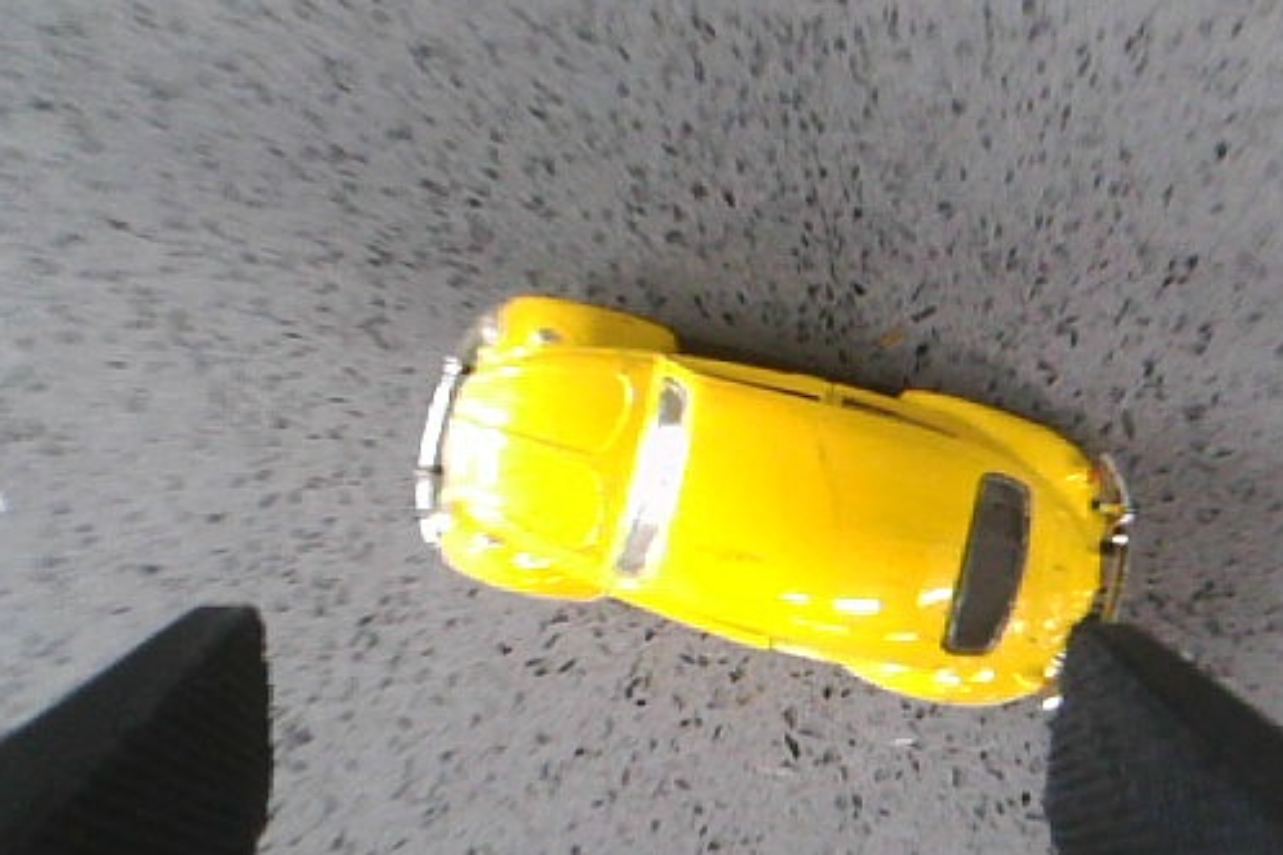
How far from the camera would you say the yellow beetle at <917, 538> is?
17.5 cm
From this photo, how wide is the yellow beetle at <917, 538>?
4.0 cm
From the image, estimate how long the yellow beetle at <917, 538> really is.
10.8 cm
